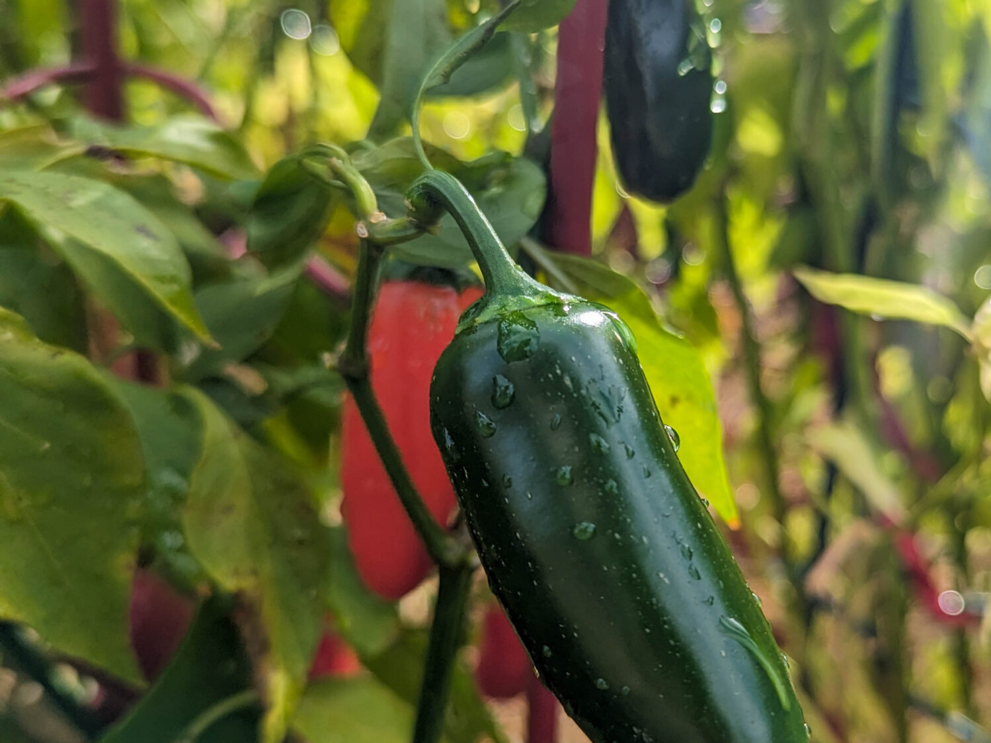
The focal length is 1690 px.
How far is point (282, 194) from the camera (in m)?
0.253
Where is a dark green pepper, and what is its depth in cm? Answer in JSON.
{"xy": [613, 554], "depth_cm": 20.7}
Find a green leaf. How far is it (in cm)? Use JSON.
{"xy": [261, 554], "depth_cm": 26.3}
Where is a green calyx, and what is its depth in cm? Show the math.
Position in the image: (478, 240)
Edges: (425, 174), (525, 300)
Size in pixels = sqrt((525 - 425)**2 + (300 - 174)**2) = 161 px
Real size ~ 2.0 cm
Depth = focal length * real size / size in pixels = 1690 * 2.0 / 161 = 21.0 cm
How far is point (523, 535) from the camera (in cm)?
20.8
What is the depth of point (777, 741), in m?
0.215
